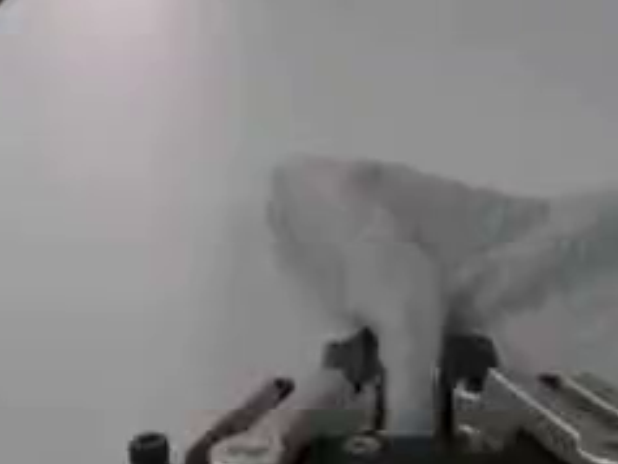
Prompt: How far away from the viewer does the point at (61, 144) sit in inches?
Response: 12.1 in.

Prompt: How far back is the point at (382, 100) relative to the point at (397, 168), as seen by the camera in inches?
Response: 2.7 in.

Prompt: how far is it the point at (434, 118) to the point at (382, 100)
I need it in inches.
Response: 0.9 in.

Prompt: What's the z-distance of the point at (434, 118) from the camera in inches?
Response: 12.9 in.

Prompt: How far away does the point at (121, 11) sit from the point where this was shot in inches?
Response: 15.3 in.

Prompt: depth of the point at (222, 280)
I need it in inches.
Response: 10.1 in.

